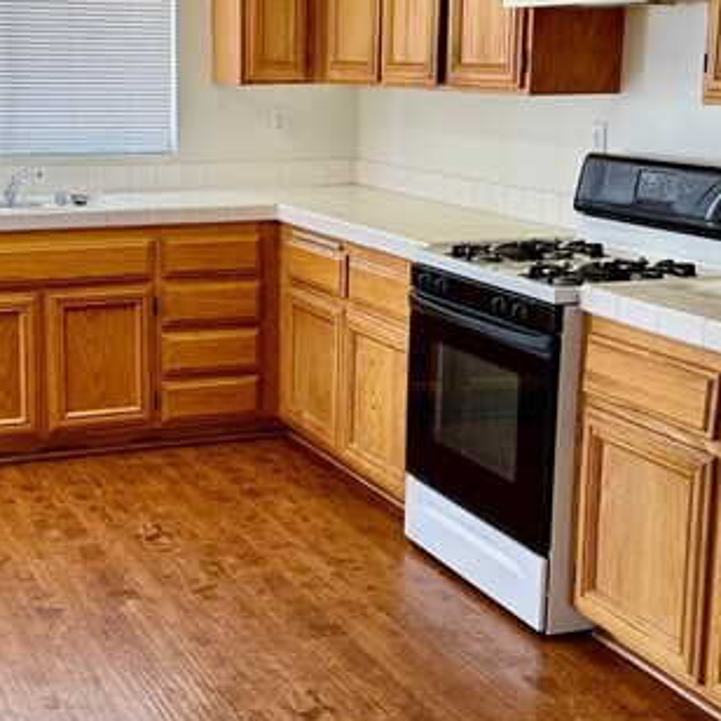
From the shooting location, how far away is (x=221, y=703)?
3.23m

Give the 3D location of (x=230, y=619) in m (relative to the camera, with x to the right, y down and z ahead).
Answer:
(-0.35, 0.69, 3.71)

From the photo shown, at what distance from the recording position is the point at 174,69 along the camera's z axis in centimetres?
564

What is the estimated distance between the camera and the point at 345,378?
478 cm

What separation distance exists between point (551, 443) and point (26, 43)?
9.62ft

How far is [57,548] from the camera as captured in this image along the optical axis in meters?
4.20

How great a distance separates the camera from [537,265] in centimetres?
377

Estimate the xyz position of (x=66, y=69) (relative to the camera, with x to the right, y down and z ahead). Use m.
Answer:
(-1.17, -1.16, 5.47)

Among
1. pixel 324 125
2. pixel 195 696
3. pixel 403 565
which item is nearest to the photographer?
pixel 195 696

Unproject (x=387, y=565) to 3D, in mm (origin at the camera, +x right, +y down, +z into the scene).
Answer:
(76, 603, 4154)

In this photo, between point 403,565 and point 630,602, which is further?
point 403,565

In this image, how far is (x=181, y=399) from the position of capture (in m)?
5.25

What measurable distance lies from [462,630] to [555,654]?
0.85 feet

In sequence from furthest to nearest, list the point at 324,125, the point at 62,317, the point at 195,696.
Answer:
the point at 324,125 → the point at 62,317 → the point at 195,696

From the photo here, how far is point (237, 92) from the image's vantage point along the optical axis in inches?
226

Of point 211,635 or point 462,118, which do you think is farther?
point 462,118

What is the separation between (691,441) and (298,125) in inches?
122

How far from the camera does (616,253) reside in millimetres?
4121

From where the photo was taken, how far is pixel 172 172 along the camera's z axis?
569 centimetres

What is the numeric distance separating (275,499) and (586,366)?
5.10ft

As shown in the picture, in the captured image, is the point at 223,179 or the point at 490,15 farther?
the point at 223,179

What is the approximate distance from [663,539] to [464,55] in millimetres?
1877

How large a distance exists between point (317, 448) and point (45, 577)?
1475 mm
